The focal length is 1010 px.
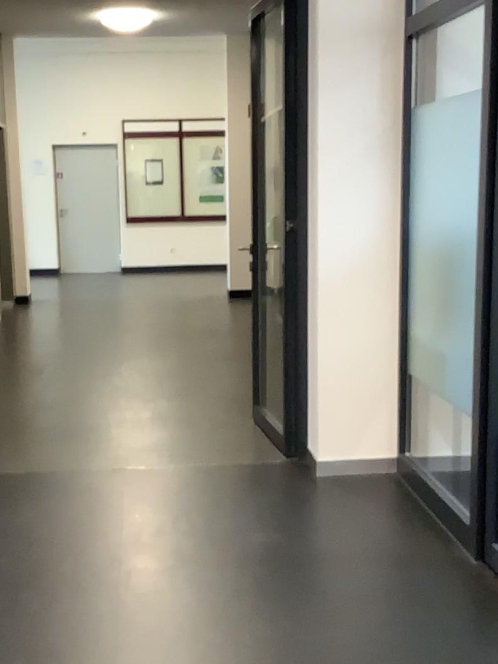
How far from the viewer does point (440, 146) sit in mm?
4692

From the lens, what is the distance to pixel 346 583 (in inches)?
143

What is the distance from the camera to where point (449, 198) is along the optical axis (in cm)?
467

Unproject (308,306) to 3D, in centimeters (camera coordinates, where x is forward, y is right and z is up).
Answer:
(470, 28, 12)

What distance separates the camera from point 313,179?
4.72 metres

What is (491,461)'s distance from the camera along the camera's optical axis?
3724 millimetres

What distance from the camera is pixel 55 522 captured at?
4.24 meters

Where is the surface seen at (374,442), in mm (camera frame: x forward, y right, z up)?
(4960, 614, -543)

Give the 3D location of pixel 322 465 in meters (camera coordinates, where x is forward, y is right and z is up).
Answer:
(4.95, 0.36, -0.66)

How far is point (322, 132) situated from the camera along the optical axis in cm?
470

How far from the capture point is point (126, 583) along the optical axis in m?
3.62

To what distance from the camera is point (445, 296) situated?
15.7 ft
